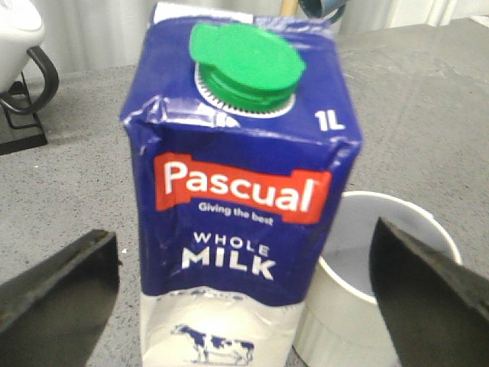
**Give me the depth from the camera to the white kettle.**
Approx. 12.7 inches.

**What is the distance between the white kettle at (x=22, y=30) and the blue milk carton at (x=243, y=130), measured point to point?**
Approx. 12.0 inches.

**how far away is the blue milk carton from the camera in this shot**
Approx. 4.2 inches.

